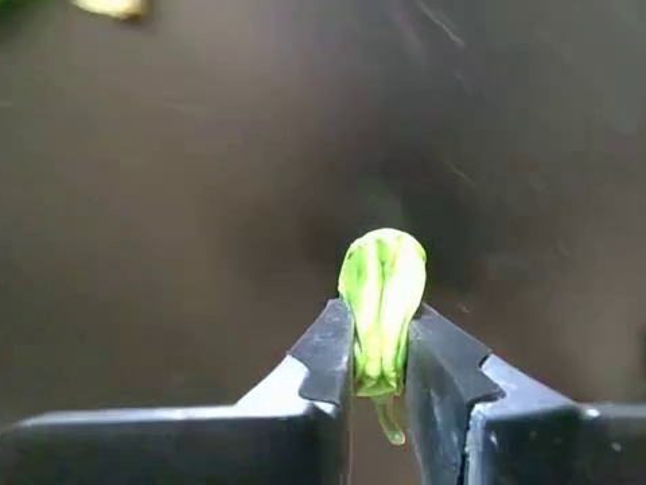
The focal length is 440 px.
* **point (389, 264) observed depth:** 10.3 centimetres.
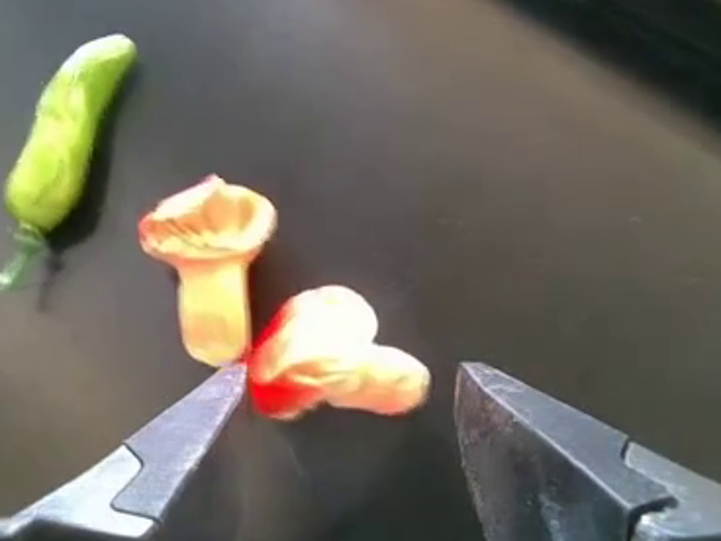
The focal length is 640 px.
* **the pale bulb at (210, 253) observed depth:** 12.3 centimetres.
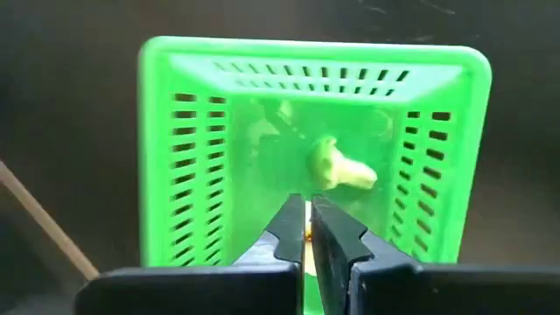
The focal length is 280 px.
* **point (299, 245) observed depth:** 6.6 centimetres.
